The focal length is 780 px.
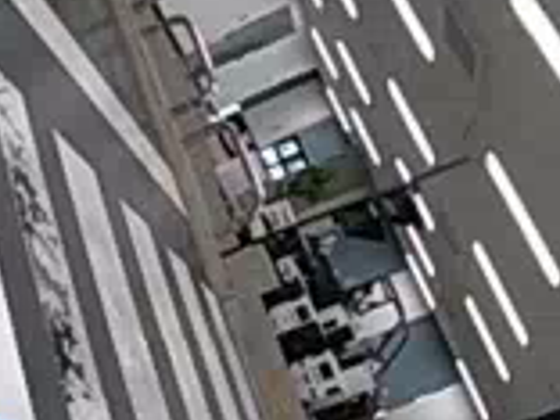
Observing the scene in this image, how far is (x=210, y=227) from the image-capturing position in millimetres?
7414

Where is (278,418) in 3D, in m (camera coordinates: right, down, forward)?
(-0.032, 1.982, 7.408)

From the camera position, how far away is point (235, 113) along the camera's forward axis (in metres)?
8.111

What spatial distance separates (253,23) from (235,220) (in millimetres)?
1997

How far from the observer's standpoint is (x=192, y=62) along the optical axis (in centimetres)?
794.8

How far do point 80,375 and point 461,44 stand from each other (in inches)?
172.26

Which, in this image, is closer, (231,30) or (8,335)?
(8,335)

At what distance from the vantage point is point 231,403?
5.543 m

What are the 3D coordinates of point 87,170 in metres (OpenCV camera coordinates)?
(-1.083, -0.224, 4.299)

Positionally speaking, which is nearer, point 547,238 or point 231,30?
point 547,238

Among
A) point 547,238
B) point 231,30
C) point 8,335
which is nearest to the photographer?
point 8,335

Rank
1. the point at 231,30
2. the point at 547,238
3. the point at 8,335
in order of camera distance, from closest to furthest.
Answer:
1. the point at 8,335
2. the point at 547,238
3. the point at 231,30

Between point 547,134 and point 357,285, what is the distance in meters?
4.489

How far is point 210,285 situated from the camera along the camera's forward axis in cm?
687.4

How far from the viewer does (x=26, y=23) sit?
14.327 feet

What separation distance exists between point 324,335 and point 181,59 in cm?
400.0

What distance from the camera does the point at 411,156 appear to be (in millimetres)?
8074

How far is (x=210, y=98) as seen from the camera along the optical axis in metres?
7.979

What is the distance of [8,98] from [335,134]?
5098 mm

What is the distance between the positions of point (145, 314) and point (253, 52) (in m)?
4.442

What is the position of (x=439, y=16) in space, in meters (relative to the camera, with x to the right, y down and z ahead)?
(1.187, -1.478, 6.313)

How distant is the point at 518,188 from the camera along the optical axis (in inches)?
255.63
